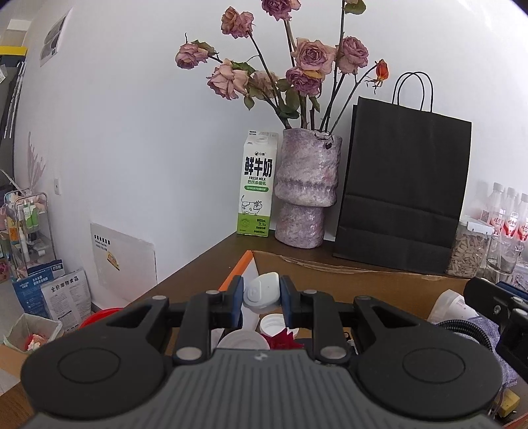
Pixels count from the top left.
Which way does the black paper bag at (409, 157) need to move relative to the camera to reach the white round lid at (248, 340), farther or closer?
Closer.
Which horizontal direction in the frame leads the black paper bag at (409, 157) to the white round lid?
Left.
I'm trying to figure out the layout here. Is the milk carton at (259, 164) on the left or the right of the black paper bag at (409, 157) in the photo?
Left.
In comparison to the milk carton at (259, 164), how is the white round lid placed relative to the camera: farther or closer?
Closer.
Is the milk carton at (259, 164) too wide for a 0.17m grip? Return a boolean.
False
